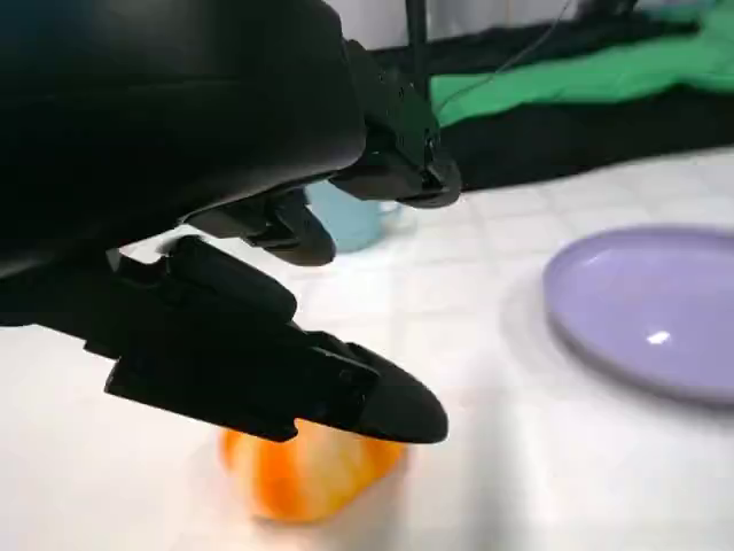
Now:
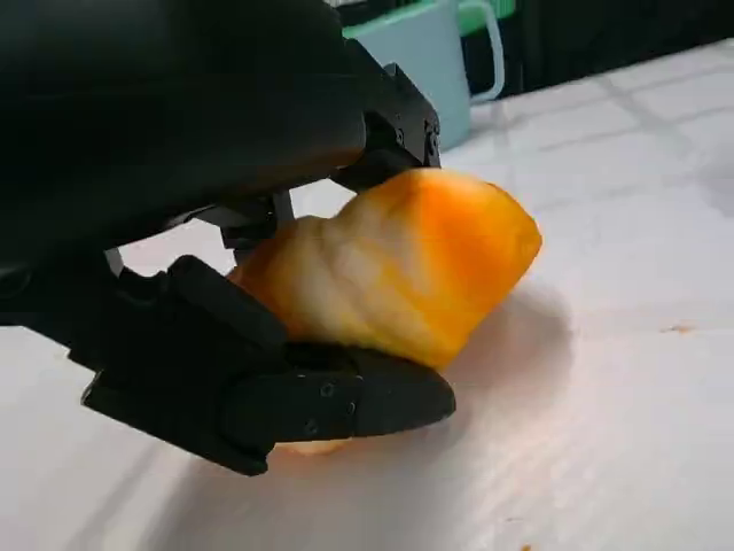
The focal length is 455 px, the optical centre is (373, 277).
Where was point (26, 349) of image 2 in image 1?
[31, 396]
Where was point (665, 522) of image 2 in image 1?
[437, 481]
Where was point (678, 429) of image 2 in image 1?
[449, 446]
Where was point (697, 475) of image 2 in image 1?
[451, 464]
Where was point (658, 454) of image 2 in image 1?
[440, 456]
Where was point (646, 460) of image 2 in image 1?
[435, 459]
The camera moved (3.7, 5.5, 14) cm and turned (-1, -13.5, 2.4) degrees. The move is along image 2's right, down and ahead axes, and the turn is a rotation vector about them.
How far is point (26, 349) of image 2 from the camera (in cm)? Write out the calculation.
Same point in image 1: (31, 396)
Lens distortion: small
Without the rotation = (31, 396) rotated by (1, 13.5, -2.4) degrees = (181, 383)
Shift in x = 181 - 26 = 155 px
Pixels from centre = 181 - 373 = -192 px
Depth = (focal length × move right - pixels from centre × move ahead) / shift = (455 × 3.7 - (-192) × 14) / 155 = (1683.5 - (-2688)) / 155 = 4371.5 / 155 = 28.2 cm
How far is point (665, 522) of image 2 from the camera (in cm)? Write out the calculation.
Same point in image 1: (437, 481)
Lens distortion: small
Without the rotation = (437, 481) rotated by (1, 13.5, -2.4) degrees = (560, 479)
Shift in x = 560 - 665 = -105 px
Pixels from centre = 560 - 373 = 187 px
Depth = (focal length × move right - pixels from centre × move ahead) / shift = (455 × 3.7 - 187 × 14) / (-105) = (1683.5 - 2618) / (-105) = -934.5 / (-105) = 8.9 cm
